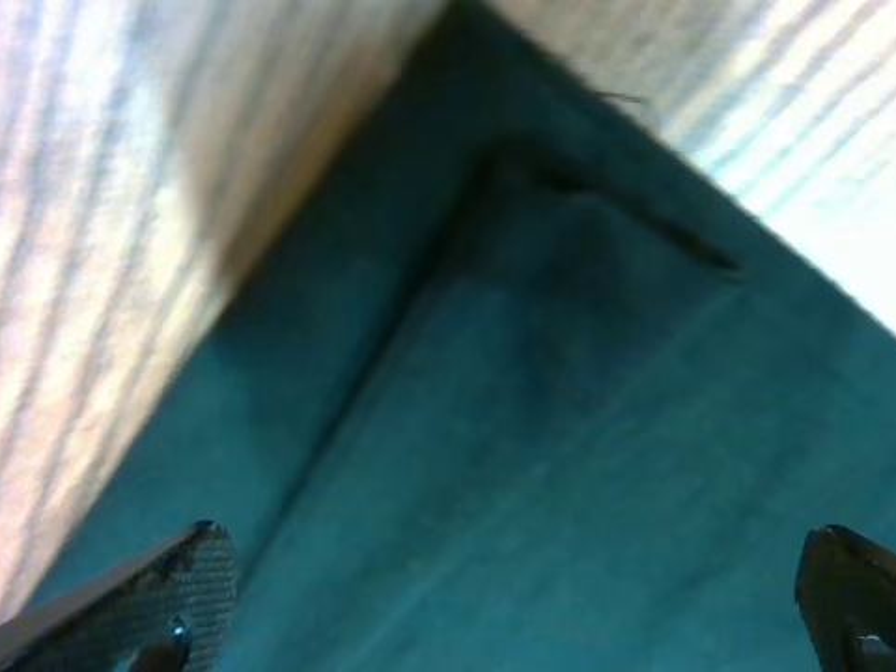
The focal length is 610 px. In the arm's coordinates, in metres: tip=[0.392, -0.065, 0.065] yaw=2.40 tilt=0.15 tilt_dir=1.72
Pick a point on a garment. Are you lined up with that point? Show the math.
Garment: at (534, 400)
Going straight down, the gripper lands at: (484, 333)
Error right in the image ≈ 0.013 m
Error up in the image ≈ -0.022 m
Image right, in the arm's axes = (cos(yaw), sin(yaw)) = (cos(2.40), sin(2.40)) = (-0.737, 0.675)
Image up, in the arm's axes = (-sin(yaw), cos(yaw)) = (-0.675, -0.737)
Move = error right · image right + error up · image up = 0.013 · (-0.737, 0.675) + (-0.022) · (-0.675, -0.737) = (0.005, 0.025) m
New position = tip + move = (0.392, -0.065) + (0.005, 0.025) = (0.397, -0.040) m
Distance to move = √(0.005² + 0.025²) = 0.025 m
Lined up (within 0.02 m)? 0.025 ≥ 0.02, so no
